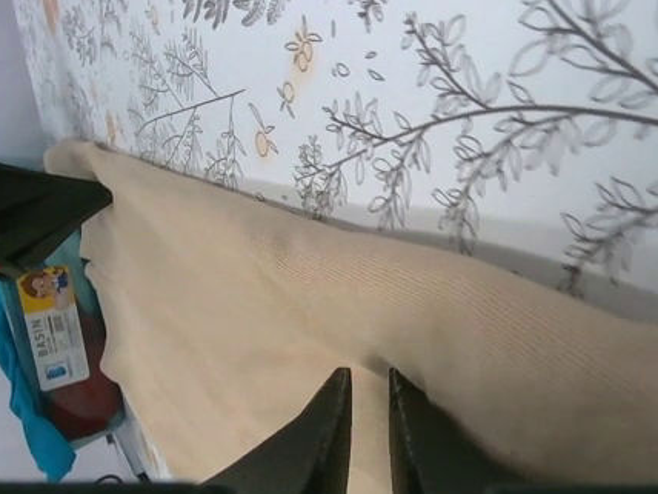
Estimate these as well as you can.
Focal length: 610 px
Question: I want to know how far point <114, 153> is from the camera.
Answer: 39.1 centimetres

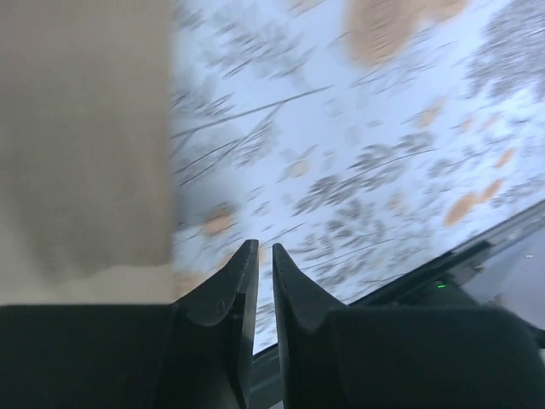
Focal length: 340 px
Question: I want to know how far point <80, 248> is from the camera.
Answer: 13.3 centimetres

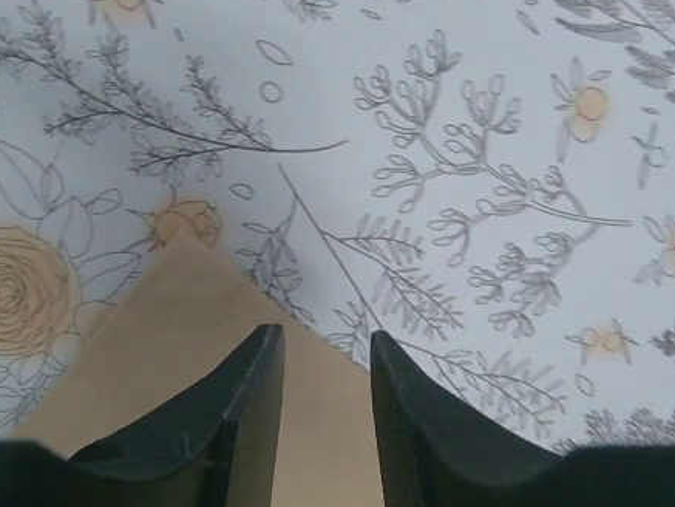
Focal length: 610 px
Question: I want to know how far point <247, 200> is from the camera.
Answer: 18.4 centimetres

